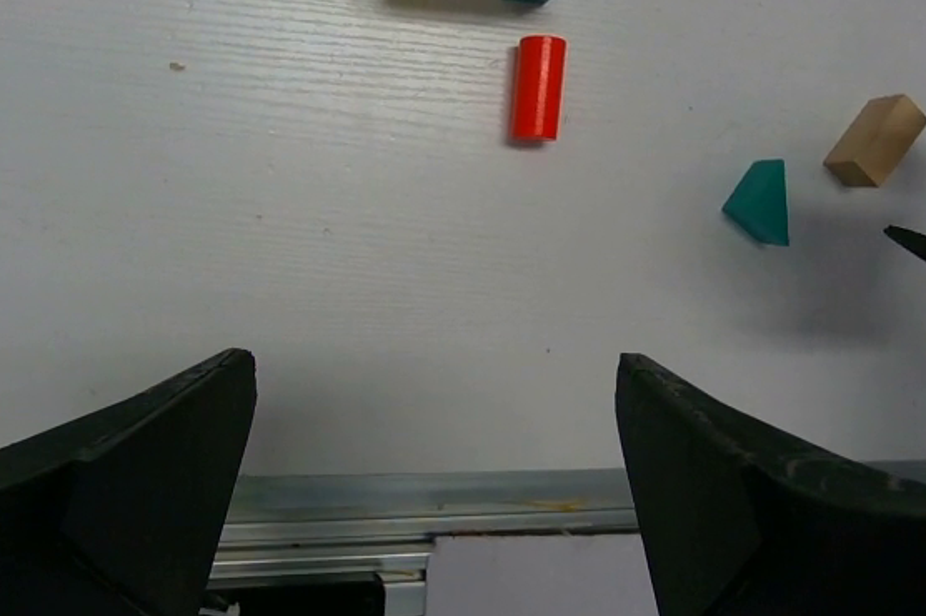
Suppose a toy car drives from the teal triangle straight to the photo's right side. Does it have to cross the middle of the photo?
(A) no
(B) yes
A
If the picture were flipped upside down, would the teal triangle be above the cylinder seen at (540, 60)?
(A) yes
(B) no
A
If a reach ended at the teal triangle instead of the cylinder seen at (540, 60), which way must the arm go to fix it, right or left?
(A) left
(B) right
A
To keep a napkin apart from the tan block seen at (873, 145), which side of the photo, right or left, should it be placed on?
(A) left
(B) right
A
